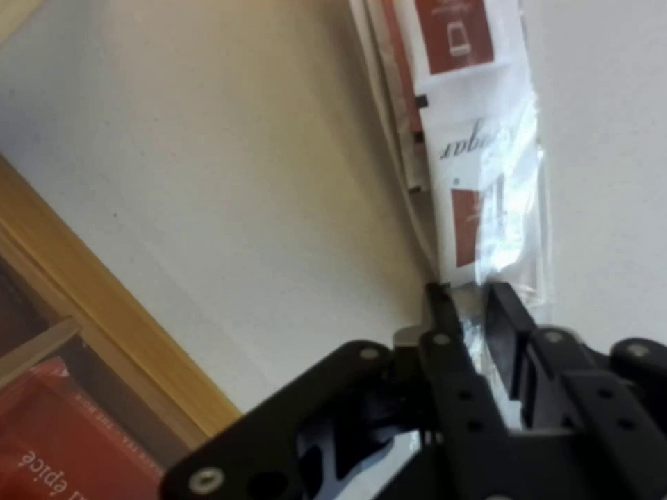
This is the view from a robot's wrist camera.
The distance between the lens and the spot at (x=564, y=458) is 8.7cm.
From where the picture was taken, the white sachet at (x=480, y=132) is about 14.3cm away.
The distance between the lens and the wooden tea box at (x=83, y=281) is 17.2cm.
In camera coordinates, the spot at (x=70, y=131) has a depth of 17.0cm.
The spot at (x=11, y=393) has a depth from the camera of 14.7cm.
The estimated distance from the wooden tea box at (x=83, y=281) to the spot at (x=185, y=219) is 3.7cm.
The distance from the camera to the spot at (x=185, y=219) minus the distance to the spot at (x=230, y=439) comes out to 7.9cm.
